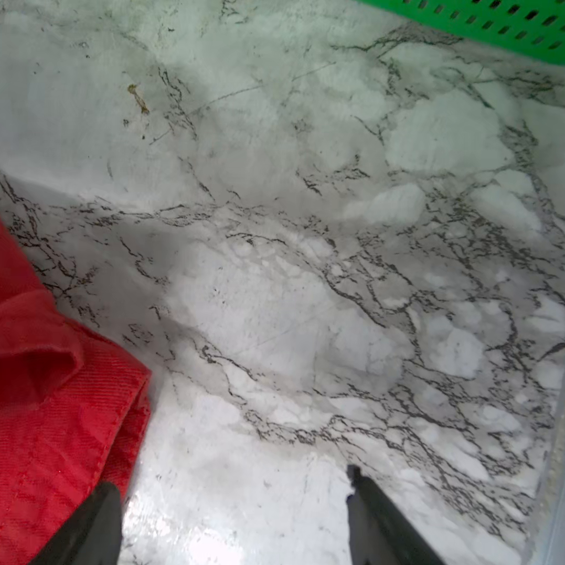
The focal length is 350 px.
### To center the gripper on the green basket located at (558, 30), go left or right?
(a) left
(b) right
(b) right

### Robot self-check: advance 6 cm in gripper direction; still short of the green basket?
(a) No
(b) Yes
(b) Yes

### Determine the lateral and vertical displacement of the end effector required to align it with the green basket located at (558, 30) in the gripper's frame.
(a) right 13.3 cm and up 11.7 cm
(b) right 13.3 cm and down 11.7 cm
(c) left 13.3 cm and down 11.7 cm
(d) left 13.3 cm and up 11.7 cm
(a) right 13.3 cm and up 11.7 cm

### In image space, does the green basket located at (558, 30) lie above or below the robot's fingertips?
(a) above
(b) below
(a) above

